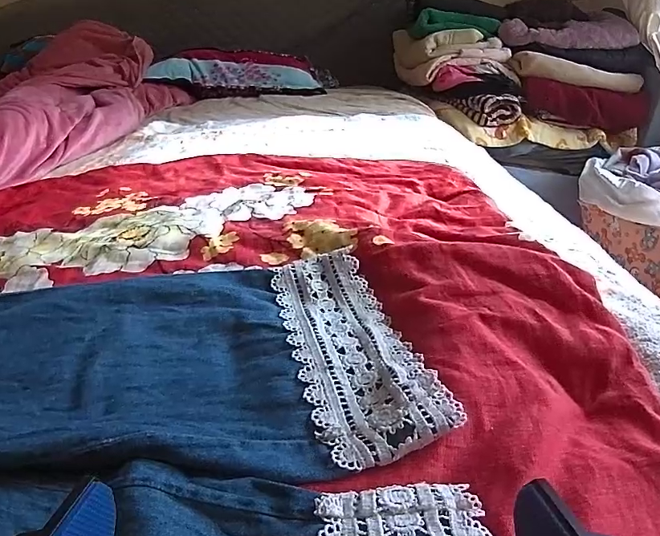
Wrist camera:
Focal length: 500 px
(1) What's the straight distance from the flowered basket at 656,261 over to the spot at 545,366? Give it in m. Digits only.
Solution: 1.201
(2) Which of the pants at 63,428 and the spot at 545,366 is at the front, depth-wise?
Solution: pants
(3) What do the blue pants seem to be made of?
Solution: They seem to be made of denim.
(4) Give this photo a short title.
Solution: Clothes laid out on a bed
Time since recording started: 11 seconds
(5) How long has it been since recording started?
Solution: 11 seconds
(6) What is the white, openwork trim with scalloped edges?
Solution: It is lace.
